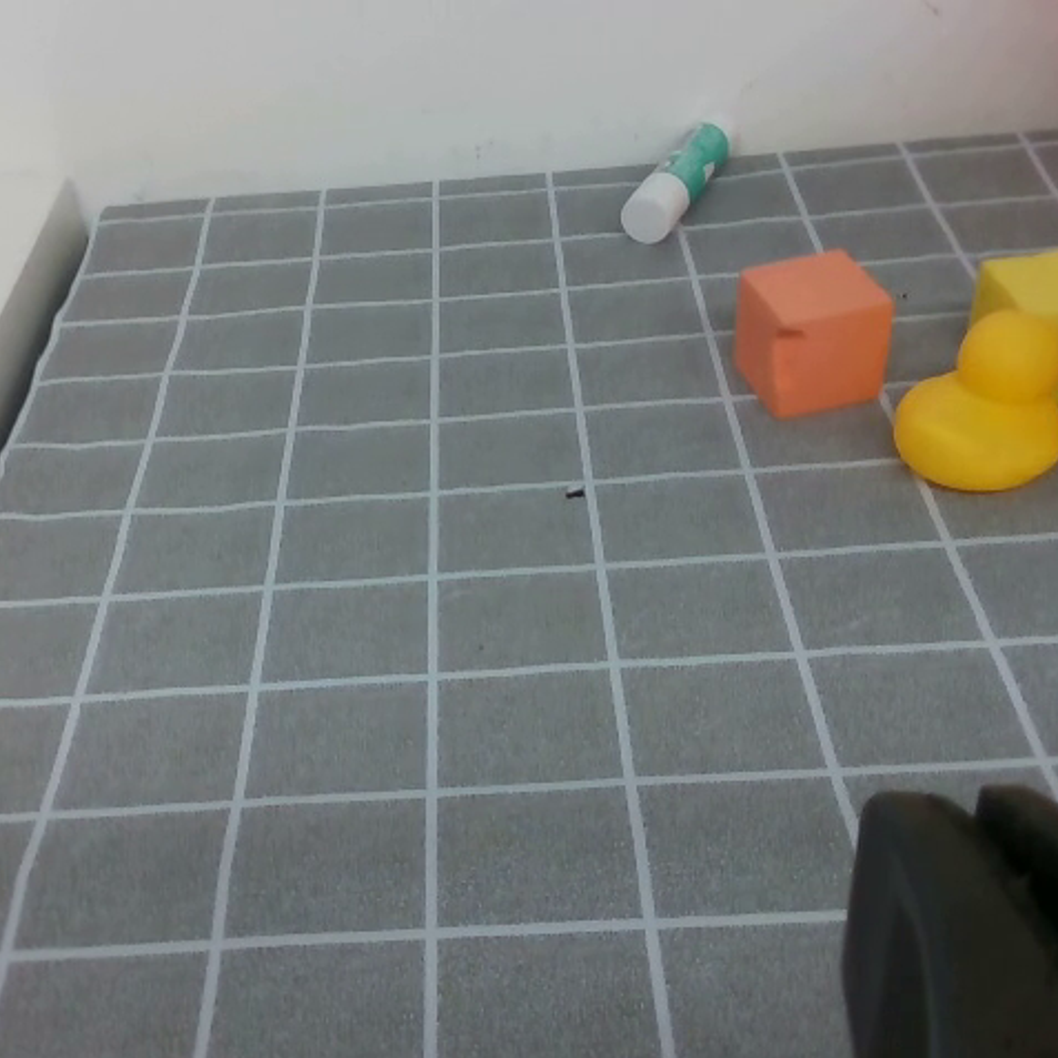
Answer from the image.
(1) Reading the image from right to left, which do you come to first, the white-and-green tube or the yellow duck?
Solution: The yellow duck
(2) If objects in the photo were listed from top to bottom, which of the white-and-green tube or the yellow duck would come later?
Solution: The yellow duck
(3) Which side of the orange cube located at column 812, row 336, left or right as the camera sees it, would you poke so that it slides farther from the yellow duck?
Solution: Right
